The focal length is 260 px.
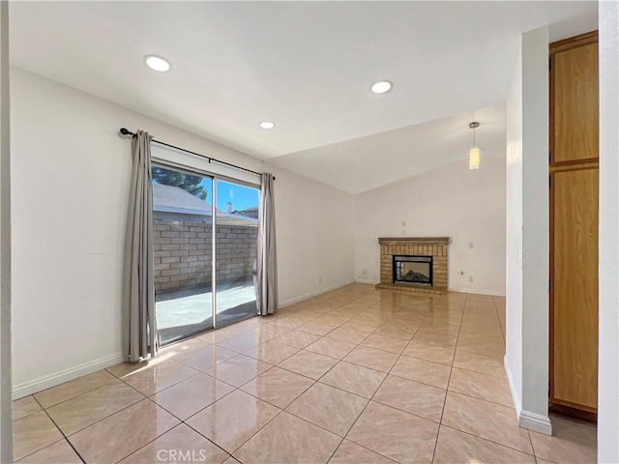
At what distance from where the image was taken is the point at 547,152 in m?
1.60

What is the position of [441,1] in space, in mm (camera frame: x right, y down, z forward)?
(694, -1213, 1388)

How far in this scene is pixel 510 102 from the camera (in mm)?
2160

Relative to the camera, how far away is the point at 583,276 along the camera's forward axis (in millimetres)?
1655

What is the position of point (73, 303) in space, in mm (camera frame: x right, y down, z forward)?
(-1960, 591, 2195)

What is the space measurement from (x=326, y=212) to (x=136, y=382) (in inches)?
171

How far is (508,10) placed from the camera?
146 centimetres

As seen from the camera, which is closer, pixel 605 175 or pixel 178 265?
pixel 605 175

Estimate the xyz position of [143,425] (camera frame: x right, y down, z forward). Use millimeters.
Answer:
(-1068, 1248, 1698)

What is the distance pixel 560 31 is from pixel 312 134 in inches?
83.2

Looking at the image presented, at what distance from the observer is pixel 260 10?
1.44m

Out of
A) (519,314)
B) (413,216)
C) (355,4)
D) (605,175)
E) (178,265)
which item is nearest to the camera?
(605,175)

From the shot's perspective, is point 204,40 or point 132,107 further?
point 132,107

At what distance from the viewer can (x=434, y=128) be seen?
3.52 meters

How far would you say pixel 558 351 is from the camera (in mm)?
1734

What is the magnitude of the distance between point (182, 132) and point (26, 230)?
5.43ft

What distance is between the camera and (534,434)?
5.30 feet

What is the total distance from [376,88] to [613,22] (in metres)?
1.87

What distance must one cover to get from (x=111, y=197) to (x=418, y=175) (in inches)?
224

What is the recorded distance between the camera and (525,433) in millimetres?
1623

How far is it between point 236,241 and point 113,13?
109 inches

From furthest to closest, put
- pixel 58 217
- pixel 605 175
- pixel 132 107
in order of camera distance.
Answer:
pixel 132 107, pixel 58 217, pixel 605 175
